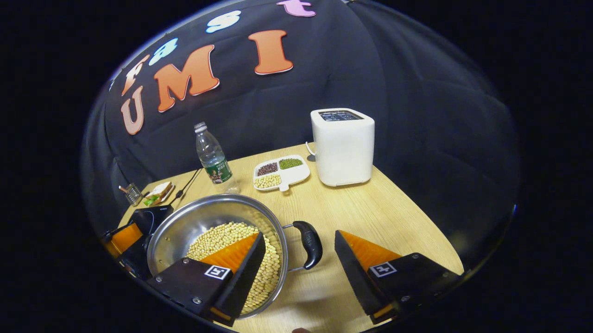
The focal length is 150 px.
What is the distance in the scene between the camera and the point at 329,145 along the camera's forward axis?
26.1cm

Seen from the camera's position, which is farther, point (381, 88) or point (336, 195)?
point (381, 88)

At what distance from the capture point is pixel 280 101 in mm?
548

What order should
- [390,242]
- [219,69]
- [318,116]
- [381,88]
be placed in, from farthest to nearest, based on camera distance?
[381,88] > [219,69] > [318,116] > [390,242]

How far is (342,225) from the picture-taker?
22.3cm

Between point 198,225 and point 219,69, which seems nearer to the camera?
point 198,225

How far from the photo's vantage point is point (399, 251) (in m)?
0.15

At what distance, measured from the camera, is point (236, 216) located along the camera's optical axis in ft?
0.80

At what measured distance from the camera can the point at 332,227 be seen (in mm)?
224

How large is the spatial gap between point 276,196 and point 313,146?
308 millimetres

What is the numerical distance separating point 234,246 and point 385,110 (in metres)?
0.77

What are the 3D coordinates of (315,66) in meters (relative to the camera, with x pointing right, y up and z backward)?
(0.080, 0.498, -0.475)

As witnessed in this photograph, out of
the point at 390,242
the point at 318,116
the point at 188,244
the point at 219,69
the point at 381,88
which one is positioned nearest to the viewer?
the point at 390,242

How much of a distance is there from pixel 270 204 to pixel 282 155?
263 mm

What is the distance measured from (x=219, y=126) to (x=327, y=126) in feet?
1.68

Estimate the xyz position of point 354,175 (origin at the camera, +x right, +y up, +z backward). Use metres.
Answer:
(0.116, -0.013, -0.284)

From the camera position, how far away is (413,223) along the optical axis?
180 mm

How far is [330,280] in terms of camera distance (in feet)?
0.46

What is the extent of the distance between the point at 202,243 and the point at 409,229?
0.37 metres

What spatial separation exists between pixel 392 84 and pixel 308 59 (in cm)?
39.1

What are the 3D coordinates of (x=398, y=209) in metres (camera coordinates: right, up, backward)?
(0.188, -0.082, -0.218)

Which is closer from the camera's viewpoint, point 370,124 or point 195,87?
point 370,124

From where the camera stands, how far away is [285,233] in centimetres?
22.9
